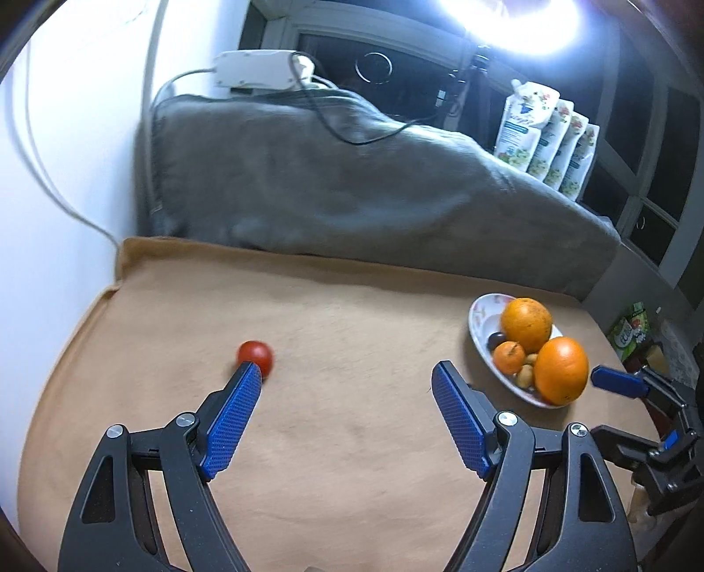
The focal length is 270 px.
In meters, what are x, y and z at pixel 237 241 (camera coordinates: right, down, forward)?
(-0.132, -0.062, 0.304)

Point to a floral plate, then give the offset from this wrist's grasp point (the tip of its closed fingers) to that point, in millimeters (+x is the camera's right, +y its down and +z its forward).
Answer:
[478, 308], offset (158, -16, 167)

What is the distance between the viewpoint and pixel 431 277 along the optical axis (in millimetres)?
347

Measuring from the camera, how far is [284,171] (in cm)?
26.2

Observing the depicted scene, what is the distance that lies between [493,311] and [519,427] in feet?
0.931

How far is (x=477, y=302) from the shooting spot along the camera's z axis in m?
0.302

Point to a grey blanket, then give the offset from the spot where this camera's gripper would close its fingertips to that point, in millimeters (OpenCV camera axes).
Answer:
(352,185), offset (7, -149, 142)

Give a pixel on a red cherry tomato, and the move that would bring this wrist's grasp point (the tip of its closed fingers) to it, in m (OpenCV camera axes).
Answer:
(255, 354), offset (-0.070, 0.013, 0.067)

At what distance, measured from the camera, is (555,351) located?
0.665ft

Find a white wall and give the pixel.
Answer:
(57, 174)

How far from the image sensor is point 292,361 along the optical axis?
22.8 centimetres

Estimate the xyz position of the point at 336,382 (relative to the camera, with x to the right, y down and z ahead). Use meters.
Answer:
(-0.009, 0.076, 0.221)

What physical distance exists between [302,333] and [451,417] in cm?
18.4

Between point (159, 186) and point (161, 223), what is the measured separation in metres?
0.046

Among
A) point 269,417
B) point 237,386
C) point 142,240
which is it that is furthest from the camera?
point 142,240

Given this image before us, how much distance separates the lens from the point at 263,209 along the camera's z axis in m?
0.288

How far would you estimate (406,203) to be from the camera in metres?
0.288

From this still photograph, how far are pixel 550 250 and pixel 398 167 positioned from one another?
30.2 cm

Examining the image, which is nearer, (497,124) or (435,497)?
(435,497)

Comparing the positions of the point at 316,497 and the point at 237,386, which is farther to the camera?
the point at 316,497

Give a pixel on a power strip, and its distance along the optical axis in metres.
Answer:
(260,71), 0.215 metres

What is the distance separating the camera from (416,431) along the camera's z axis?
196mm
